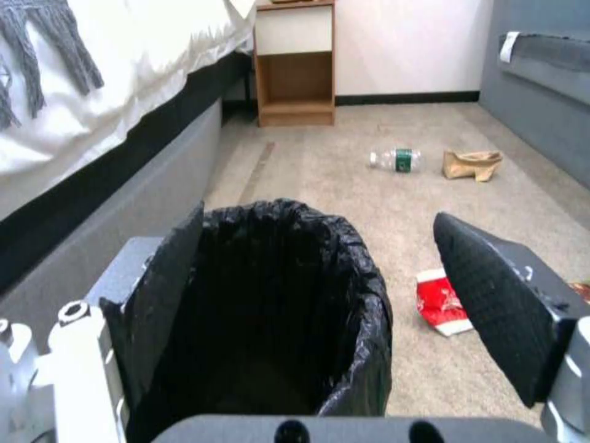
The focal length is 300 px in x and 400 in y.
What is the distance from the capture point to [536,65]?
113.4cm

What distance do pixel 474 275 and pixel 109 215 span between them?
2.111 ft

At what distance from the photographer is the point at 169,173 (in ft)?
2.588

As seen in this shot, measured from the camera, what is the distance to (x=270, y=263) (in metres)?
0.382

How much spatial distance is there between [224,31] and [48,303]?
90.9 cm

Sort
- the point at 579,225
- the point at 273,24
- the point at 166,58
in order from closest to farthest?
1. the point at 166,58
2. the point at 579,225
3. the point at 273,24

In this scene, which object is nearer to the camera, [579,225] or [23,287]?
[23,287]

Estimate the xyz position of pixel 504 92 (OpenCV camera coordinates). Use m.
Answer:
(0.983, -0.449, 1.386)

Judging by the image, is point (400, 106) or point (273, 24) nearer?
point (273, 24)

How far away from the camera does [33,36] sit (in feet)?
1.296

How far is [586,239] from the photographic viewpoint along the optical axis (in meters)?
0.763

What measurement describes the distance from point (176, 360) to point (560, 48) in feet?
4.463

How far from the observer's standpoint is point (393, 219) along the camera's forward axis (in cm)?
88.3

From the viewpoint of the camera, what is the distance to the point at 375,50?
1.701 metres

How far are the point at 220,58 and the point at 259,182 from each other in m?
0.457

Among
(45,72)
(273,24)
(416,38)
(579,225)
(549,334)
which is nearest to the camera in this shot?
(549,334)

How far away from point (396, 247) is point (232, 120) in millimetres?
1201

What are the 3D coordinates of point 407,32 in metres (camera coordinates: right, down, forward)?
(0.629, -0.777, 1.646)

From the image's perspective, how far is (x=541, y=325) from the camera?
0.081 meters

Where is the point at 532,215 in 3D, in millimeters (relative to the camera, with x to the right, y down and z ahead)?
(687, -12, 856)

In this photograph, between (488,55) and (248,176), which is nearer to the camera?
(248,176)

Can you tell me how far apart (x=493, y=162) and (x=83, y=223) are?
1.172 m

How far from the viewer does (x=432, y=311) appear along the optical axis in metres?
0.577
